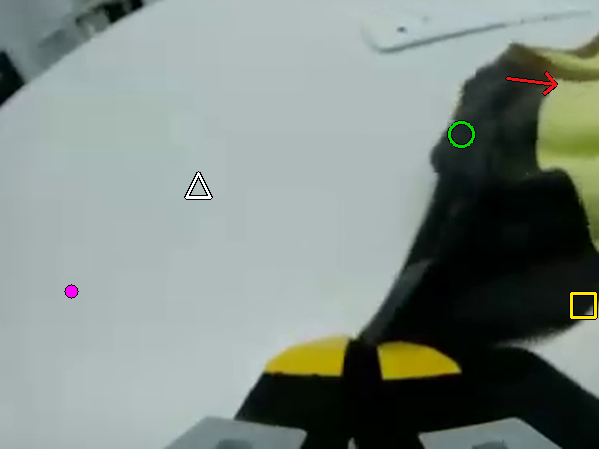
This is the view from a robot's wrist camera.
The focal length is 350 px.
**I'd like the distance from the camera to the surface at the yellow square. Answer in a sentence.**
The distance between the lens and the surface at the yellow square is 10.3 cm.

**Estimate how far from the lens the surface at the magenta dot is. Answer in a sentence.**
The distance from the camera to the surface at the magenta dot is 20.1 cm.

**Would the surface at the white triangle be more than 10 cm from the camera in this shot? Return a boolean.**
true

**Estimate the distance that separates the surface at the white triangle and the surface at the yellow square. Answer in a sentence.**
The real-world distance between the surface at the white triangle and the surface at the yellow square is approximately 22.0 cm.

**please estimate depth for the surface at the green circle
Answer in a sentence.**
The distance between the lens and the surface at the green circle is 15.8 cm.

